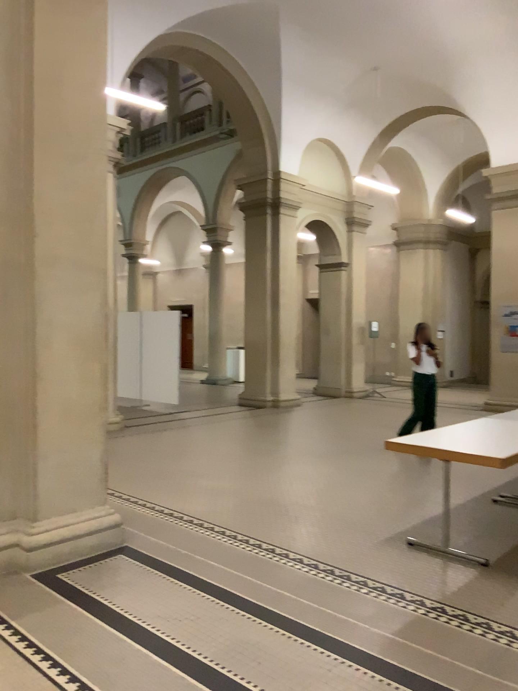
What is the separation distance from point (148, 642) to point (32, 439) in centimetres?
160

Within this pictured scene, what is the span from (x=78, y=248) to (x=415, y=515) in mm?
3276

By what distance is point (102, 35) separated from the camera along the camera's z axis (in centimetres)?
401

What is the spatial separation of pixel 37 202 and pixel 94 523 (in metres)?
2.19

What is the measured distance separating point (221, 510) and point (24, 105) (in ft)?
10.8

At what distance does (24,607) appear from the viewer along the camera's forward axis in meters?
3.13

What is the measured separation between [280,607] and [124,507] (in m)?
1.92

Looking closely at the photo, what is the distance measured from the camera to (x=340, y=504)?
488 cm

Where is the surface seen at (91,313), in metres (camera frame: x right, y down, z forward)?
(-1.16, -0.21, 3.96)

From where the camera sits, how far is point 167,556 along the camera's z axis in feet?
12.7

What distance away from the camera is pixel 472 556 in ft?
12.6

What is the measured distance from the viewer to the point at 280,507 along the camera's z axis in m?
4.80

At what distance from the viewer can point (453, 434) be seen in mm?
4562

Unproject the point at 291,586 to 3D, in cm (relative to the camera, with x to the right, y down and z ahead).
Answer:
(19, 144, 344)

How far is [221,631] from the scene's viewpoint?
9.53ft

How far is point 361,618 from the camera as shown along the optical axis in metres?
3.05

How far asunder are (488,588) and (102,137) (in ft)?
12.6

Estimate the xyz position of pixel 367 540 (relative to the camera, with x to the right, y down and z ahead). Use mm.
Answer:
(769, 1412, 4145)
